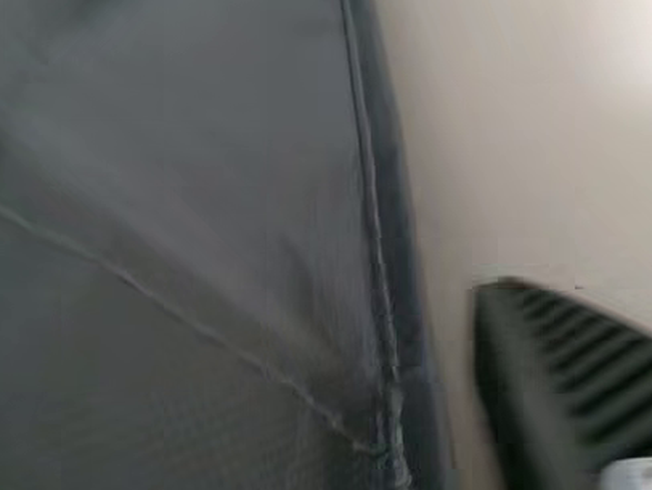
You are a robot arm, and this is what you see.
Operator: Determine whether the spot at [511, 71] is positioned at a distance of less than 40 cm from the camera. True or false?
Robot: True
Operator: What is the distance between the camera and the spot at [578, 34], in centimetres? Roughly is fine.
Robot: 14 cm
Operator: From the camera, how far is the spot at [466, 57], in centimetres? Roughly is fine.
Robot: 17 cm
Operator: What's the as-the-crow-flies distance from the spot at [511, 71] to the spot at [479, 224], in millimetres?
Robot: 39 mm
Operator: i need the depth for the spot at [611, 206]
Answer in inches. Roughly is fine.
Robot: 5 in
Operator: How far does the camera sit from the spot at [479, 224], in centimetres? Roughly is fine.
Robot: 15 cm
